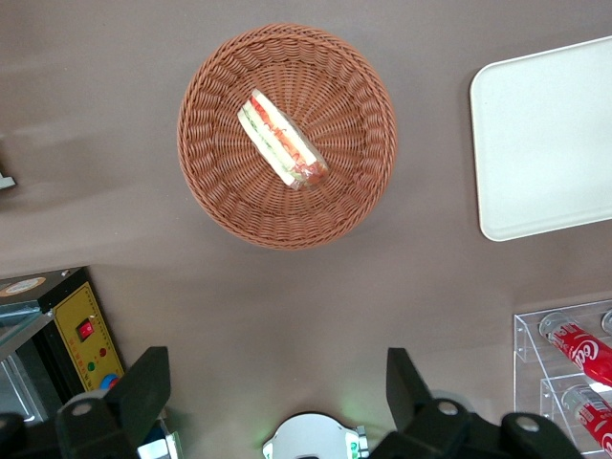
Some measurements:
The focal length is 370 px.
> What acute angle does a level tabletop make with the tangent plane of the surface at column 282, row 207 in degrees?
2°.
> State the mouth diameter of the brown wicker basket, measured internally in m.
0.273m.
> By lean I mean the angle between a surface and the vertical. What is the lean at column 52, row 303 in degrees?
3°.
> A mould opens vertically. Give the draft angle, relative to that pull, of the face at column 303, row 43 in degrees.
24°.
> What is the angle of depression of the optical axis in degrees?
72°.
